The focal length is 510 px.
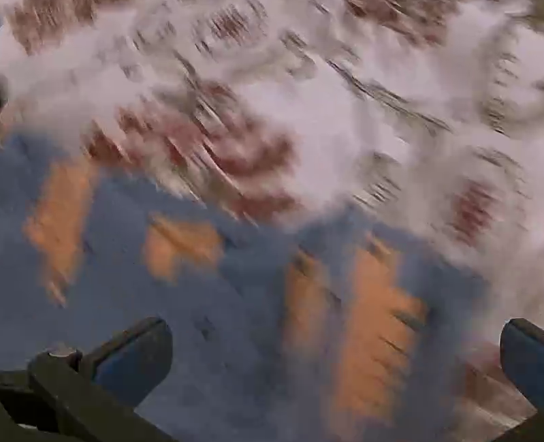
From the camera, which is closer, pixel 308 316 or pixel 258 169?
pixel 308 316

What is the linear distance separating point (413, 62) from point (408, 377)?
0.27 metres

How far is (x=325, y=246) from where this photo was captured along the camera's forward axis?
0.822ft

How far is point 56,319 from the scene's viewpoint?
266 mm

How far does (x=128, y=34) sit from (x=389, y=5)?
0.802ft

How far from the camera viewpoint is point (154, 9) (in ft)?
1.53

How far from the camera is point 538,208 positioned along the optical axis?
226mm

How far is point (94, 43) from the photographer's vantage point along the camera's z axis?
0.44 meters

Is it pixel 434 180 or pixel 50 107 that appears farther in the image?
pixel 50 107

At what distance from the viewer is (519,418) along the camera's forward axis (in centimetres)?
17.4

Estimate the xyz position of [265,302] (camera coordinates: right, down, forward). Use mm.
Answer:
(-3, 41, 254)

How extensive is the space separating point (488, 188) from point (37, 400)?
0.23m

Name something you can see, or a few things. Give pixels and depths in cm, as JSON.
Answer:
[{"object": "floral bedspread", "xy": [467, 58], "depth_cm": 33.4}]

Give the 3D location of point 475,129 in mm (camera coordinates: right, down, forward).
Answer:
(123, -56, 291)

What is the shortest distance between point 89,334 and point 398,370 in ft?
0.53

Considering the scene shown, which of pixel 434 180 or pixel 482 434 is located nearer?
pixel 482 434

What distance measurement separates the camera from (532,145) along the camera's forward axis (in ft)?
0.81

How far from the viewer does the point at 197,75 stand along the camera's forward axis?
15.90 inches
